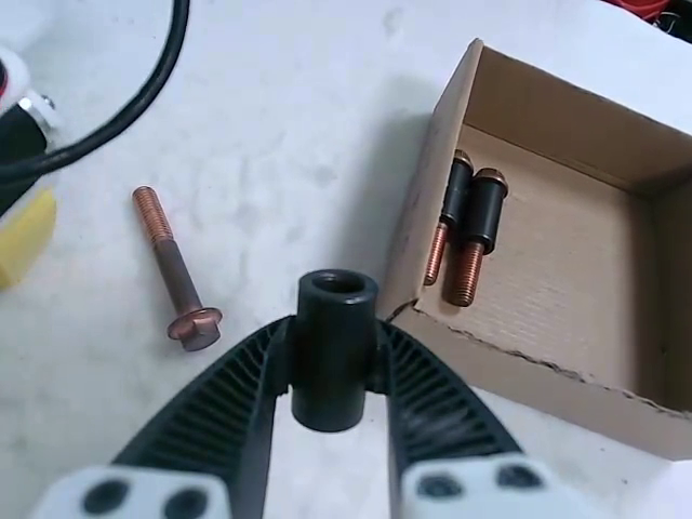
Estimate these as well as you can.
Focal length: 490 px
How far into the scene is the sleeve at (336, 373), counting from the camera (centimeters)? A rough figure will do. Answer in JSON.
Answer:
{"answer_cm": 12}
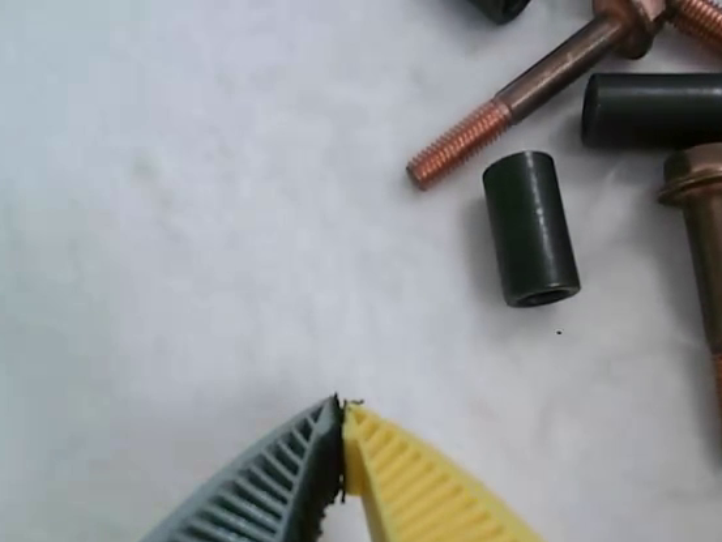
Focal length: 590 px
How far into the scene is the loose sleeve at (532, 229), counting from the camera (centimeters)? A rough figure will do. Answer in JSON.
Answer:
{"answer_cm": 14}
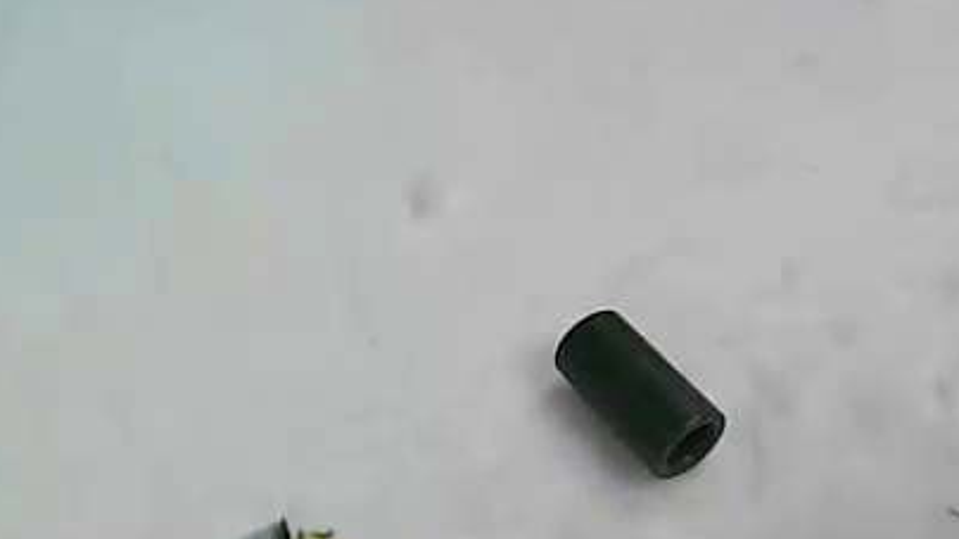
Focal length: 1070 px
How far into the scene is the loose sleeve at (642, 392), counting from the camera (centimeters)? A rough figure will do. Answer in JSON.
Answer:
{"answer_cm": 21}
